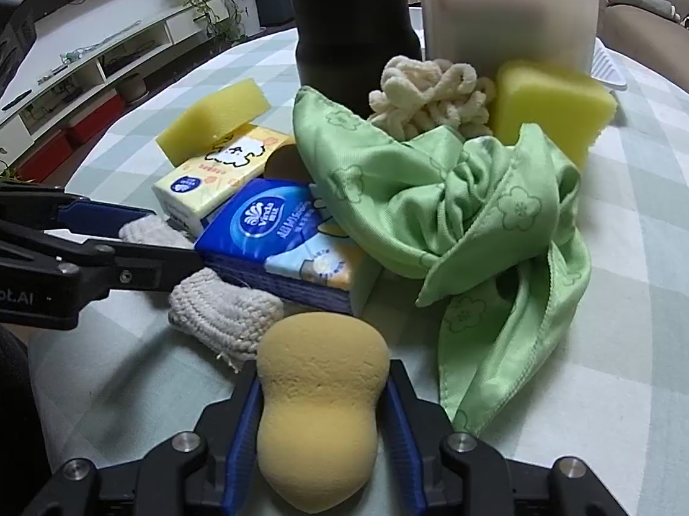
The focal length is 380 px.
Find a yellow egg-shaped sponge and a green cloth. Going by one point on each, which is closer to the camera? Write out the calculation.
Yellow egg-shaped sponge: at (323, 367), depth: about 9.3 cm
Green cloth: at (437, 213), depth: about 11.3 cm
Depths: 9.3 < 11.3
Answer: yellow egg-shaped sponge
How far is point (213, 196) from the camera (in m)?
0.174
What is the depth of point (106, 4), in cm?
147.6
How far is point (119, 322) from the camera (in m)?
0.166
